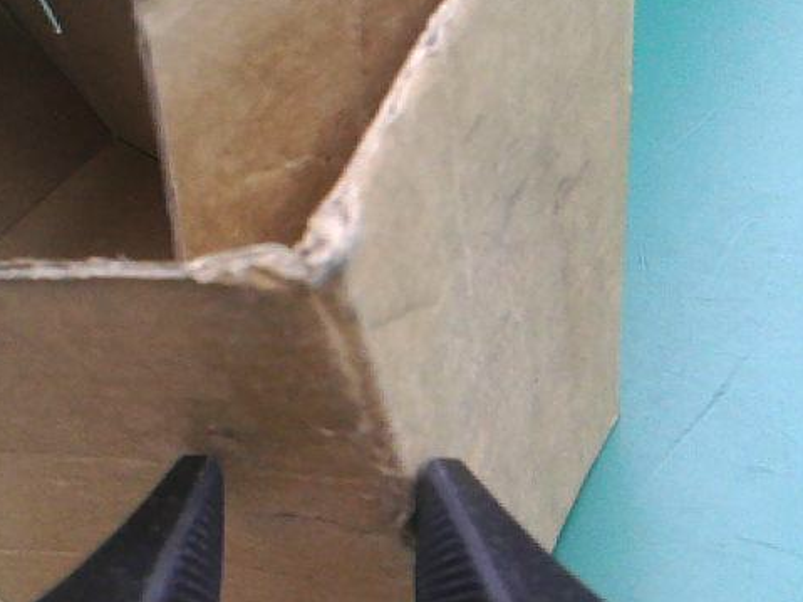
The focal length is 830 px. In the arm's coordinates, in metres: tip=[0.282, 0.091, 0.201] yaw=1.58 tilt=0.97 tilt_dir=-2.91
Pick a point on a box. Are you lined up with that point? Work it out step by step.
Box: pixel (381, 290)
Where the gripper would land if it went straight down: (319, 516)
Gap right in the picture ~ 0.017 m
Gap up in the picture ~ 0.015 m
Picture right, in the arm's axes = (cos(yaw), sin(yaw)) = (cos(1.58), sin(1.58)) = (-0.009, 1.000)
Picture up, in the arm's axes = (-sin(yaw), cos(yaw)) = (-1.000, -0.009)
Move = gap right * picture right + gap up * picture up = 0.017 * (-0.009, 1.000) + 0.015 * (-1.000, -0.009) = (-0.015, 0.017) m
New position = tip + move = (0.282, 0.091) + (-0.015, 0.017) = (0.267, 0.108) m
Distance to move = sqrt((-0.015)**2 + 0.017**2) = 0.023 m
Lined up (within 0.02 m)? 0.023 >= 0.02, so no
